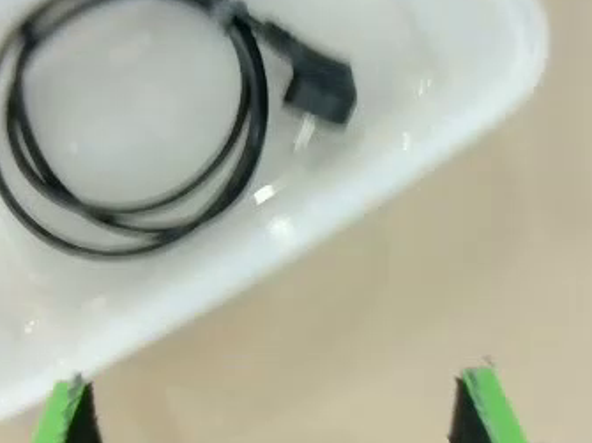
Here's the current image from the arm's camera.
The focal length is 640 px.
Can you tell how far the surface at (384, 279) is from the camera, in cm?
Around 37.5 centimetres.
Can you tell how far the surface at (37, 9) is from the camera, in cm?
Around 32.5 centimetres.
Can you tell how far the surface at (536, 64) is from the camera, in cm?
Around 26.4 centimetres.
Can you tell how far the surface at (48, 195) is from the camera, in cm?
Around 32.9 centimetres.
